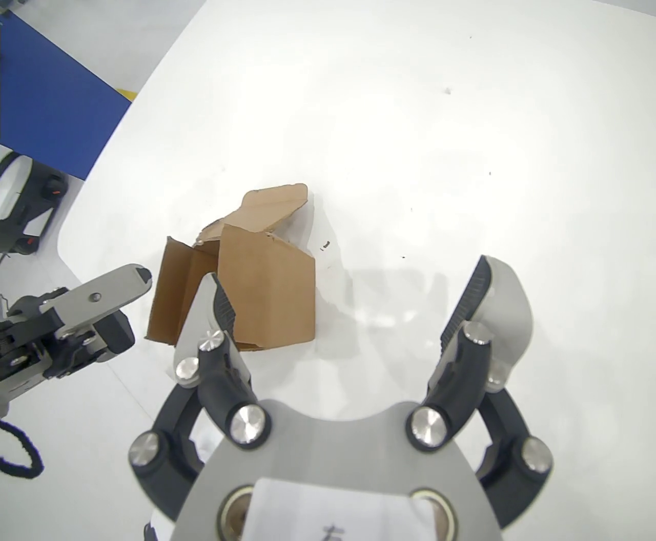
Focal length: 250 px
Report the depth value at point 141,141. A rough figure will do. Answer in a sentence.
Point 141,141 has a depth from the camera of 38 cm.
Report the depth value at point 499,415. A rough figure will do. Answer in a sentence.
Point 499,415 has a depth from the camera of 7 cm.
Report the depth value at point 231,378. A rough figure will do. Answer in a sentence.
Point 231,378 has a depth from the camera of 7 cm.
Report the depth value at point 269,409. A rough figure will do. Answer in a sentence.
Point 269,409 has a depth from the camera of 6 cm.
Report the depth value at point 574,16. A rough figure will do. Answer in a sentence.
Point 574,16 has a depth from the camera of 23 cm.
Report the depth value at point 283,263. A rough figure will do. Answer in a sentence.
Point 283,263 has a depth from the camera of 20 cm.
